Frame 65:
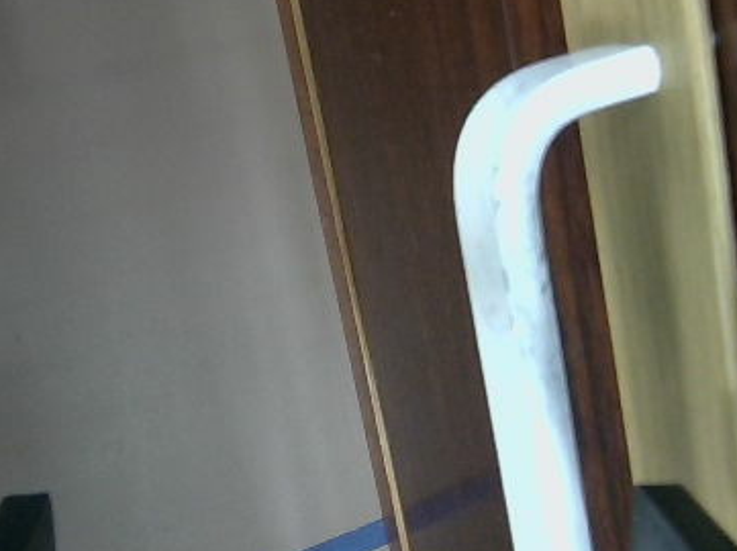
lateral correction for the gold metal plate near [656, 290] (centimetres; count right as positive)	5
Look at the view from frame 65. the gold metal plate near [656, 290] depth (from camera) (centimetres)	15
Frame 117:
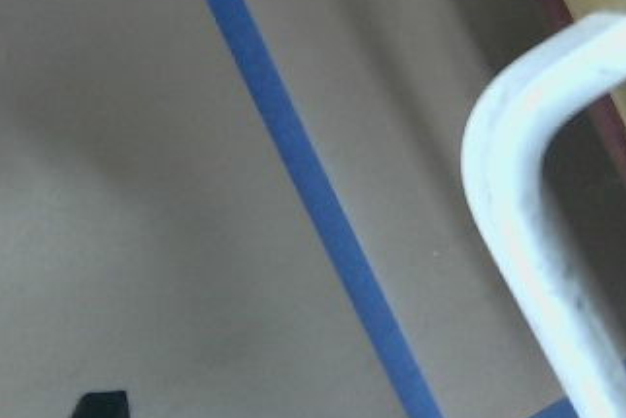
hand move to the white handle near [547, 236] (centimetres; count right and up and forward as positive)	(2, 4, -3)
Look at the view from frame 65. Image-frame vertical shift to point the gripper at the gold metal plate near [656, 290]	up
